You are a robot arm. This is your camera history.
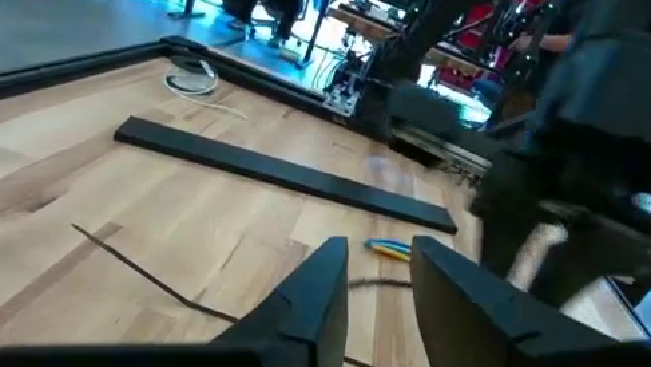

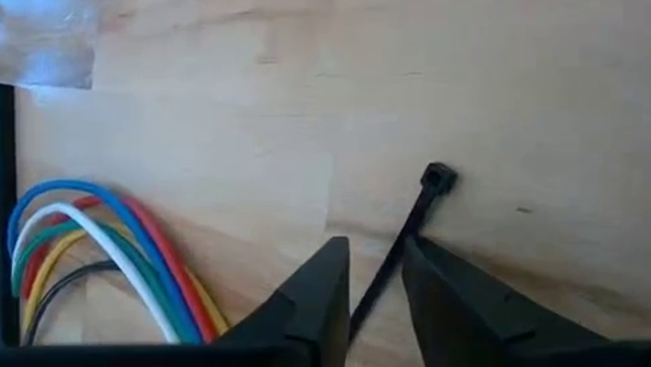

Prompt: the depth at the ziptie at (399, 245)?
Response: 92 mm.

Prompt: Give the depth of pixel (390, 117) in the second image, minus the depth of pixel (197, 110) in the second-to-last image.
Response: -482 mm.

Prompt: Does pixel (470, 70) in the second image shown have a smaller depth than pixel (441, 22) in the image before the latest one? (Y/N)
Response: Y.

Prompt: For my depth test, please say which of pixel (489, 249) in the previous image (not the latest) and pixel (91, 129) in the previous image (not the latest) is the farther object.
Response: Pixel (91, 129) in the previous image (not the latest).

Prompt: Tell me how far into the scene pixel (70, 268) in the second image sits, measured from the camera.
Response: 187 mm.

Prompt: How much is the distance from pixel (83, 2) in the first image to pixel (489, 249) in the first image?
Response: 4367 mm.

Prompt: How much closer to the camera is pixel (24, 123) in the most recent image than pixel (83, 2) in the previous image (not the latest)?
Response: 3482 mm.

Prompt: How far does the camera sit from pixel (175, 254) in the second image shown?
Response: 140 mm.

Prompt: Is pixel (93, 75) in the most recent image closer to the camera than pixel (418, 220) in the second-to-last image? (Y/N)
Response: Y.

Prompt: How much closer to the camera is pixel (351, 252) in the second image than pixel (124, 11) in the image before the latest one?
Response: 3774 mm.

